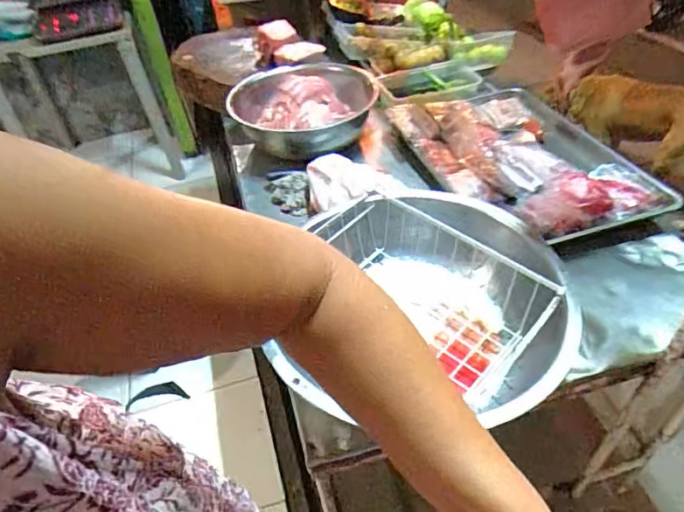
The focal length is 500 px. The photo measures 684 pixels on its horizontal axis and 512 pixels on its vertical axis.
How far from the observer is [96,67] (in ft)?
6.984

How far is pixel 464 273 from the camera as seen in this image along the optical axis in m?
0.884

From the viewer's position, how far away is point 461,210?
85.8 centimetres

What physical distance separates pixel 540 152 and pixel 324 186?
479mm

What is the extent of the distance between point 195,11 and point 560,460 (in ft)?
6.724

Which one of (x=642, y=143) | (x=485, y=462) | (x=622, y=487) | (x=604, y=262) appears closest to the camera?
(x=485, y=462)

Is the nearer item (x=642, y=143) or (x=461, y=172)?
(x=461, y=172)

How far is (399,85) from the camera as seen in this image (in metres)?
1.410

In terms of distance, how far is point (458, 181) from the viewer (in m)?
1.060

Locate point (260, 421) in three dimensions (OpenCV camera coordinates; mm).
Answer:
(-240, 485, 1475)

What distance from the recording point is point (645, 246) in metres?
0.921

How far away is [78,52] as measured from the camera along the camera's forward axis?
7.074 feet

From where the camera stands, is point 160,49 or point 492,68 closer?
point 492,68

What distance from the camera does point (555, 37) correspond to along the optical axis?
754 millimetres

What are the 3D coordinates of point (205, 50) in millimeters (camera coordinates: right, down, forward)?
(-412, -624, 1526)

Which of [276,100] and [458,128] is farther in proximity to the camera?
[276,100]

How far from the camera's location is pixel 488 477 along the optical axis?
1.031 feet

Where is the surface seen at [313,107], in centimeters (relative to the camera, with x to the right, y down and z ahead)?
(-6.8, -35.3, 119.9)

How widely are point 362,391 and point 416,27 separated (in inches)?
60.63

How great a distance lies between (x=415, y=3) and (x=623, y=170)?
97.0cm

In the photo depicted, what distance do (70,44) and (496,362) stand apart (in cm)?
216.3

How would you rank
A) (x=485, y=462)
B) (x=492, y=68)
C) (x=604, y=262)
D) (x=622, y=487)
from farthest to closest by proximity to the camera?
(x=492, y=68)
(x=622, y=487)
(x=604, y=262)
(x=485, y=462)

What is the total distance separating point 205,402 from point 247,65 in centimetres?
98.0
